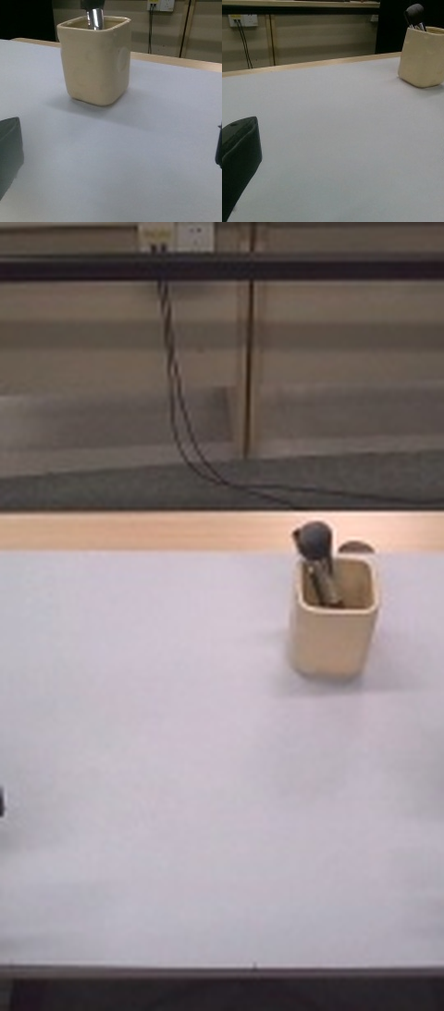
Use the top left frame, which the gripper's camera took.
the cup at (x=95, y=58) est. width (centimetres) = 9.5
